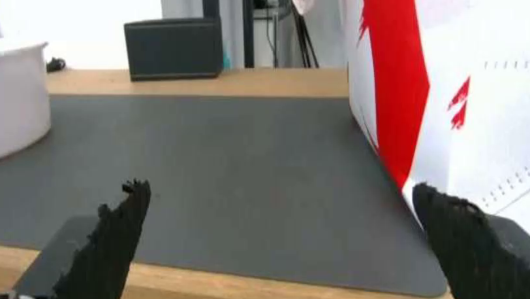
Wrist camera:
length of the small black box = 21 cm
farther of the bag at (455,40) and the small black box = the small black box
